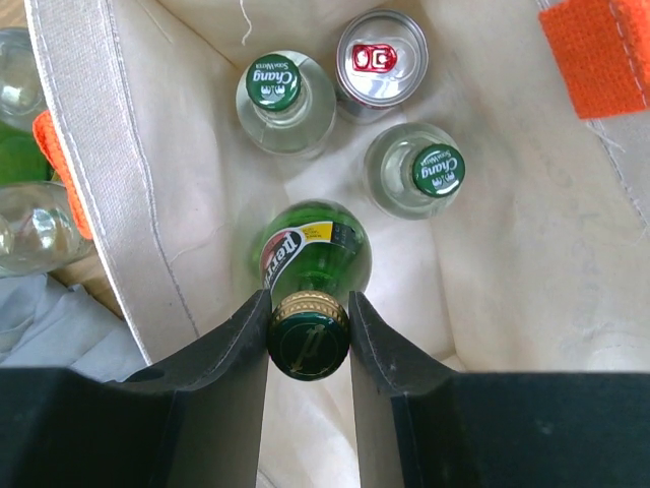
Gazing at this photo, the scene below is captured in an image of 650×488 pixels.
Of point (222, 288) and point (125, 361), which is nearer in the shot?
point (222, 288)

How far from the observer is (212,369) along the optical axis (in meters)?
0.075

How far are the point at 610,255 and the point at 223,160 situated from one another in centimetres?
20.0

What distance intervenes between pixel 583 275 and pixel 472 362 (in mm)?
173

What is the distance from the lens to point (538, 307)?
243 mm

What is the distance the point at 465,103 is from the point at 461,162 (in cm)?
7.0

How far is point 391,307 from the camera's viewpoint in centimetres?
38.6

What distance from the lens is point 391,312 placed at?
38.7 centimetres

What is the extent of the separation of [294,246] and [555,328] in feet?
0.542

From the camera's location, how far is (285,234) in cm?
18.6

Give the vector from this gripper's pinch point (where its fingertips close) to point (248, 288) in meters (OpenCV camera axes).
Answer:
(-0.040, 0.004, 0.085)

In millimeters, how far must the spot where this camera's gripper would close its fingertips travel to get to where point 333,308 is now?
33

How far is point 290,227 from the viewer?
0.621ft

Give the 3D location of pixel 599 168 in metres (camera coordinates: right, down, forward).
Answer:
(0.102, -0.030, 0.148)

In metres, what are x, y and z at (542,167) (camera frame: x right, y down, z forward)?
(0.105, -0.040, 0.193)

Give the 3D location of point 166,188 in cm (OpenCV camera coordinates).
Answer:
(-6.1, -2.3, 15.0)

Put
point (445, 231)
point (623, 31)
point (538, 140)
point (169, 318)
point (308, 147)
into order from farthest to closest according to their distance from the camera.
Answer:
point (445, 231), point (308, 147), point (538, 140), point (169, 318), point (623, 31)

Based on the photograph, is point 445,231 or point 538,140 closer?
point 538,140

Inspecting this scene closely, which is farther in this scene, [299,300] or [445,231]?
[445,231]

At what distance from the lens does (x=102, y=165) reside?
121 millimetres

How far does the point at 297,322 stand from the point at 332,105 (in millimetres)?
175

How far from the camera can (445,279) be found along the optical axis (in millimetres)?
369

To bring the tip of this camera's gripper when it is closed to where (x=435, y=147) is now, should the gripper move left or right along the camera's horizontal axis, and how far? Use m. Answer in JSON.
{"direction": "right", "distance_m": 0.060}

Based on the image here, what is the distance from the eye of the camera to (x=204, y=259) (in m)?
0.171

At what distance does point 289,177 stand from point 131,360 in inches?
8.99

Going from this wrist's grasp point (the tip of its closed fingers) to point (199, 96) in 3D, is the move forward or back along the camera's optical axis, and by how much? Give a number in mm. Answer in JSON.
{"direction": "forward", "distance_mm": 43}

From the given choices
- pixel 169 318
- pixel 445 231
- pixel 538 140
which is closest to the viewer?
pixel 169 318
